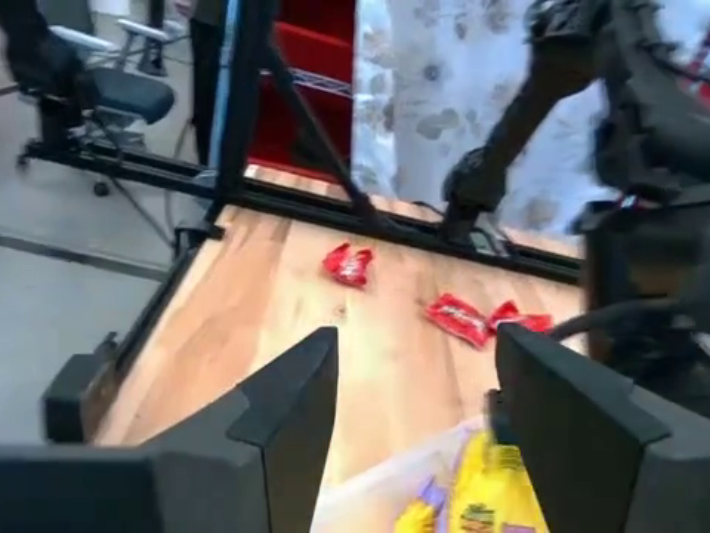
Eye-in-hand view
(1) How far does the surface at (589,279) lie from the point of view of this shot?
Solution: approximately 12 inches
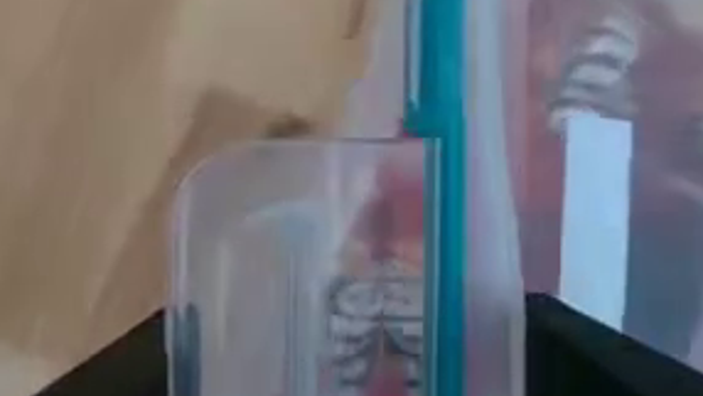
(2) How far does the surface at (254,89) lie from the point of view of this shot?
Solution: approximately 8 inches
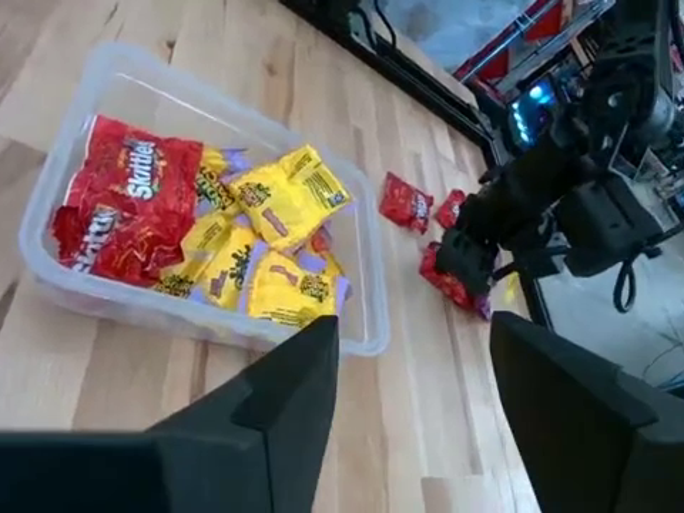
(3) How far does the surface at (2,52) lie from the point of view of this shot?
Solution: approximately 13 inches
